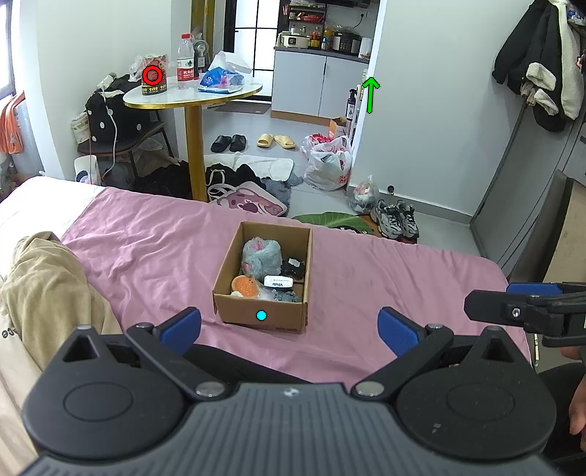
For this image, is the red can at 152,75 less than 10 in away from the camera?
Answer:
No.
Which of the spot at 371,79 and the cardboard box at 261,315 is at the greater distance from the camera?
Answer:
spot at 371,79
